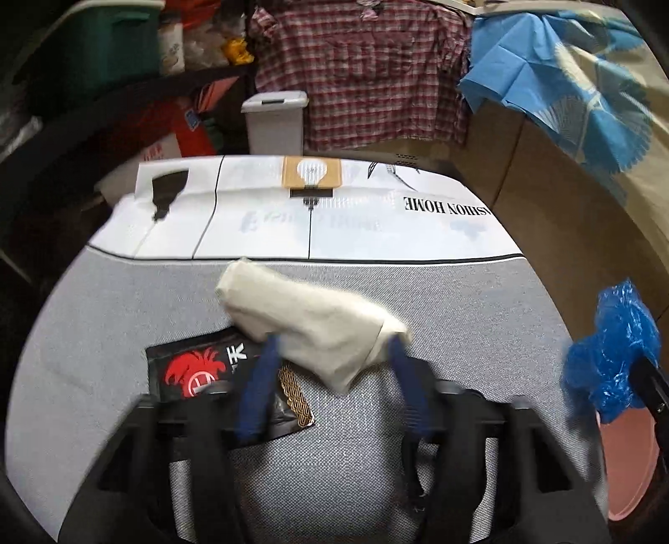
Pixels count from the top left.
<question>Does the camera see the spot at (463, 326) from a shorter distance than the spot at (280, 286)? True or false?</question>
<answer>False</answer>
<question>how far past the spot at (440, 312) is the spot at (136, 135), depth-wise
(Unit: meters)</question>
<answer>I'd say 0.165 metres.</answer>
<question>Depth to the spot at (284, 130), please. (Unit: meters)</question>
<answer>The camera is 0.682 metres from the spot at (284, 130).</answer>
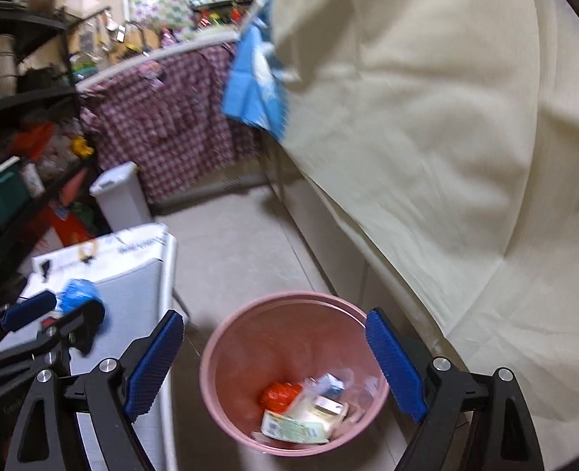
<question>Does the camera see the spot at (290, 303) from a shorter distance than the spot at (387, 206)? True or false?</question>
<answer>False</answer>
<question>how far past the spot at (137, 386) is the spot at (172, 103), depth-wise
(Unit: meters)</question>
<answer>I'd say 0.895 metres.</answer>
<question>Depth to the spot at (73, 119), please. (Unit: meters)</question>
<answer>The camera is 0.771 metres from the spot at (73, 119).</answer>
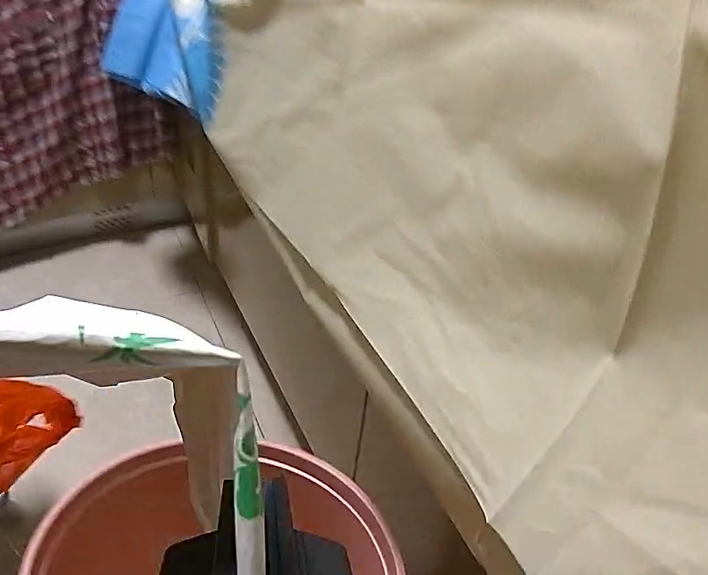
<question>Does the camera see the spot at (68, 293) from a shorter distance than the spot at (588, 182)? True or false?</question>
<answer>False</answer>
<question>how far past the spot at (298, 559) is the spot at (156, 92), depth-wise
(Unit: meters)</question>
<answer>I'd say 0.638 metres.</answer>
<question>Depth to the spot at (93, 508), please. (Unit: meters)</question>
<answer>The camera is 0.334 metres from the spot at (93, 508).</answer>
